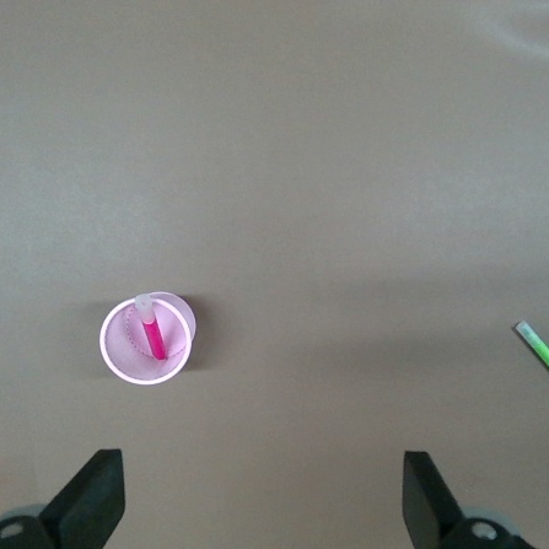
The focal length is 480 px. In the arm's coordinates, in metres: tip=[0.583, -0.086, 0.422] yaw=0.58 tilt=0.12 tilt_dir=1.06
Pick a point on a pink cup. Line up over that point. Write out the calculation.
Pink cup: at (124, 346)
Going straight down, the gripper lands at: (250, 339)
Offset right in the picture ≈ -0.141 m
Offset up in the picture ≈ 0.002 m
Picture right, in the arm's axes = (cos(yaw), sin(yaw)) = (cos(0.58), sin(0.58)) = (0.836, 0.548)
Picture up, in the arm's axes = (-sin(yaw), cos(yaw)) = (-0.548, 0.836)
Move = offset right × picture right + offset up × picture up = -0.141 × (0.836, 0.548) + 0.002 × (-0.548, 0.836) = (-0.119, -0.076) m
Target = tip + move = (0.583, -0.086) + (-0.119, -0.076) = (0.464, -0.162) m
Distance to move = √((-0.119)² + (-0.076)²) = 0.141 m
Lined up before moving (within 0.02 m)? 0.141 ≥ 0.02, so no
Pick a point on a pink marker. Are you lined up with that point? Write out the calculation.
Pink marker: at (144, 303)
Going straight down, the gripper lands at: (250, 339)
Offset right in the picture ≈ -0.102 m
Offset up in the picture ≈ 0.052 m
Picture right, in the arm's axes = (cos(yaw), sin(yaw)) = (cos(0.58), sin(0.58)) = (0.836, 0.548)
Picture up, in the arm's axes = (-sin(yaw), cos(yaw)) = (-0.548, 0.836)
Move = offset right × picture right + offset up × picture up = -0.102 × (0.836, 0.548) + 0.052 × (-0.548, 0.836) = (-0.114, -0.012) m
Target = tip + move = (0.583, -0.086) + (-0.114, -0.012) = (0.469, -0.098) m
Distance to move = √((-0.114)² + (-0.012)²) = 0.115 m
Lined up (within 0.02 m)? 0.115 ≥ 0.02, so no
